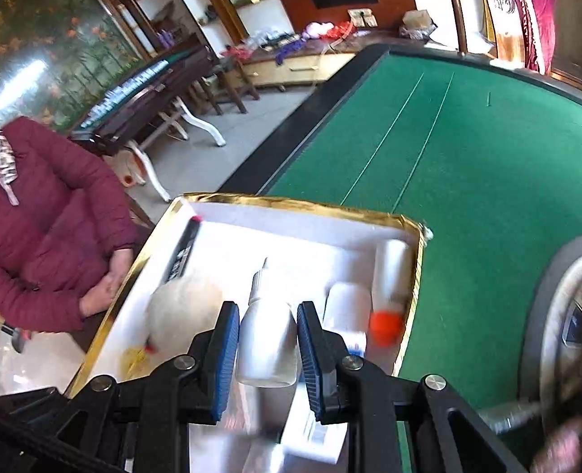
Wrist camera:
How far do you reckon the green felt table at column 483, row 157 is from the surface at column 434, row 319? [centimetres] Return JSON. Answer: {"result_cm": 17.6}
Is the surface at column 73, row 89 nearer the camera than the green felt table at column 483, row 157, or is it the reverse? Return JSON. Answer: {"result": "green felt table at column 483, row 157"}
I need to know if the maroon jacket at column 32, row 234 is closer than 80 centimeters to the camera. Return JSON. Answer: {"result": true}
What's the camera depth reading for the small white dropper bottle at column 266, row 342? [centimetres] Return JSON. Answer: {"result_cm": 9.9}
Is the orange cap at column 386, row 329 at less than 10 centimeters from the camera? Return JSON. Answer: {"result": false}
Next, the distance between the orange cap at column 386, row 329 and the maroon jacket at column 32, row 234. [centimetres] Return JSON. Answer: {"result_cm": 66.1}
